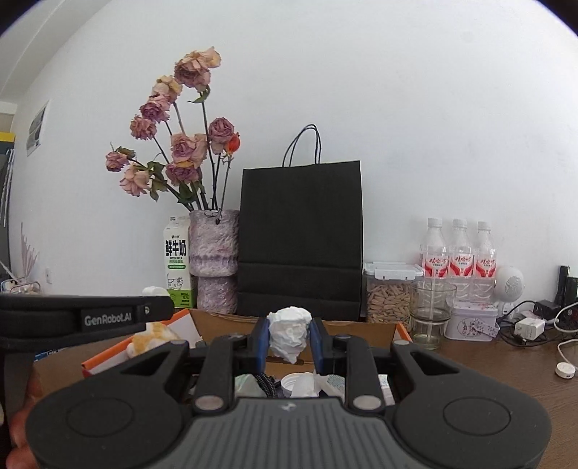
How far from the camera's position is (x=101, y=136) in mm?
802

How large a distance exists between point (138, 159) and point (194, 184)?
15.86 inches

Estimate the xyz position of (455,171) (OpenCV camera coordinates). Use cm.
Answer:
(37.2, -20.1, 49.7)

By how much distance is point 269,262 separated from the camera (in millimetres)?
536

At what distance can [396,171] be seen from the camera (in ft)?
1.77

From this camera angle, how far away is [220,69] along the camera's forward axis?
2.047 ft

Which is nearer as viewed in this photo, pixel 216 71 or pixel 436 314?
pixel 436 314

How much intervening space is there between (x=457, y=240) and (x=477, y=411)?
0.55 metres

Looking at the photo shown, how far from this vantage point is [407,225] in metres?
0.55

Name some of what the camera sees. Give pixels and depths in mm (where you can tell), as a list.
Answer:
- crumpled white paper wad (289, 330): 136 mm
- box (361, 330)

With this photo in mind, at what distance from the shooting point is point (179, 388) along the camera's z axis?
0.235ft

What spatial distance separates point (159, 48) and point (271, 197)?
81.4cm

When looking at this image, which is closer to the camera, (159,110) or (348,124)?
(159,110)

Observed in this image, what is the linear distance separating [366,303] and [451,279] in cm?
19.2

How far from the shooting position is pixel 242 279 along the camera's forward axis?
55.6cm

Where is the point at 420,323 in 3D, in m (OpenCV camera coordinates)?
(0.227, 0.110, 0.422)

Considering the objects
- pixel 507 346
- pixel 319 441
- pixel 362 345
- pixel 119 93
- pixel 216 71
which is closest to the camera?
pixel 319 441

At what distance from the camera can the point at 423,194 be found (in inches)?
20.80
